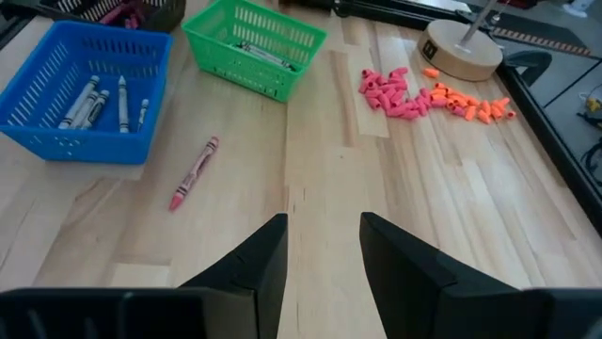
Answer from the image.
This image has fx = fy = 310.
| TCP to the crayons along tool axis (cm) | 18 |
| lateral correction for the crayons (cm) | left: 11 |
